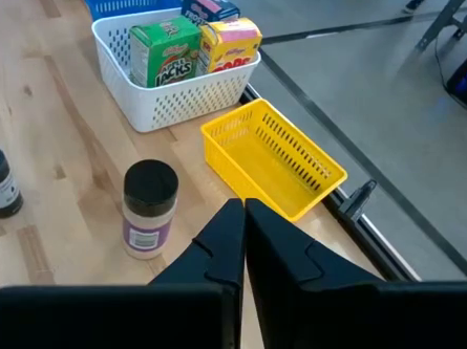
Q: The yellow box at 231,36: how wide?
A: 8.2 centimeters
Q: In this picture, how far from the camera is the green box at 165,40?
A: 37.5 centimeters
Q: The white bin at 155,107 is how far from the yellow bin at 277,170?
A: 17.8 centimeters
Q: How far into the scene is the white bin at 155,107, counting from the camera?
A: 42.6 centimeters
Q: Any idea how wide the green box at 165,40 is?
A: 7.8 centimeters
